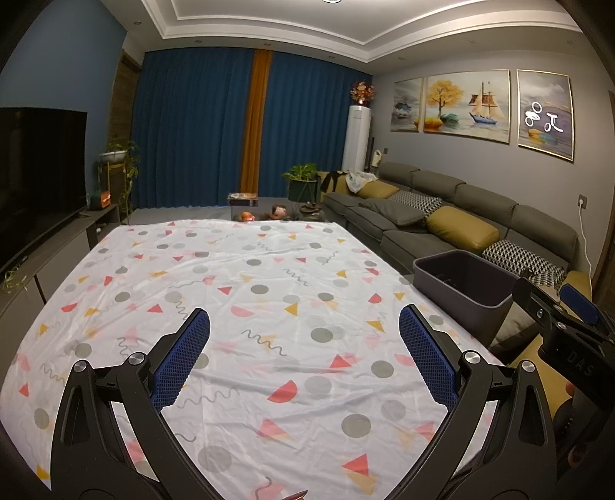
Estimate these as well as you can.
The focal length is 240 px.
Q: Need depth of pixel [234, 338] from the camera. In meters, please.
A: 0.29 m
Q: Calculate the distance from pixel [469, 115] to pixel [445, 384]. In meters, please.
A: 2.64 m
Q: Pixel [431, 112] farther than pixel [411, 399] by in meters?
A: 1.93 m
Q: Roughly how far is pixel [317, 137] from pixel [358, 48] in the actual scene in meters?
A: 1.60 m
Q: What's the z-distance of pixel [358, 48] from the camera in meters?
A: 2.44 m
